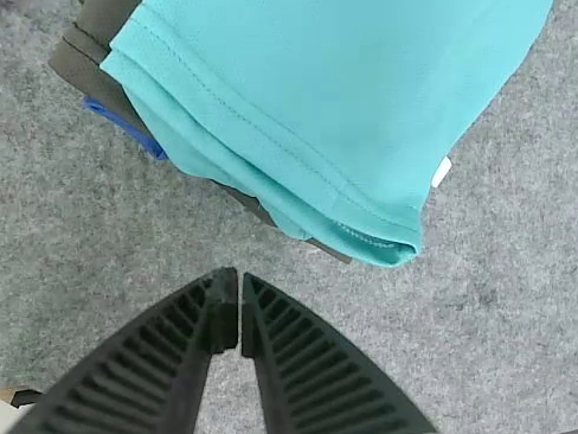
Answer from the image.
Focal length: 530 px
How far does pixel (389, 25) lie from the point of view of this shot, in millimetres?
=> 199
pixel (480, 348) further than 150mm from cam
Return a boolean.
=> True
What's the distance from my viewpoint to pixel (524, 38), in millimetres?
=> 232
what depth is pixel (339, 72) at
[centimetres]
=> 19.8
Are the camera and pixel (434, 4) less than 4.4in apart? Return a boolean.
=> False
